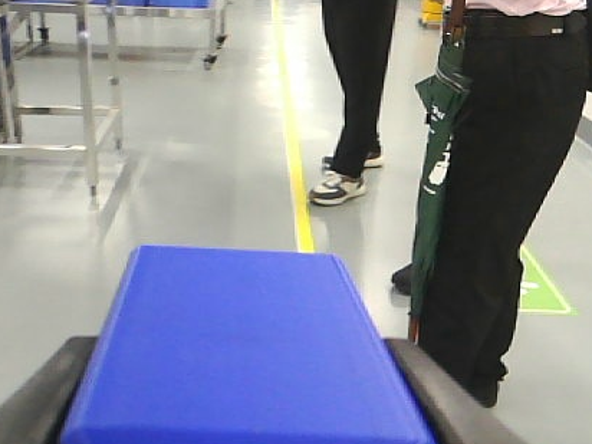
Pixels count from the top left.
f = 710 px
the spot at x=53, y=193 compared to the spot at x=301, y=134, nearer	spot at x=53, y=193
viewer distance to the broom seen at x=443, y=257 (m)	not visible
the spot at x=576, y=79 vs the spot at x=526, y=388 nearer	spot at x=576, y=79
straight-line distance the solid blue block seen at x=244, y=424 to the spot at x=3, y=272 (m)	2.25
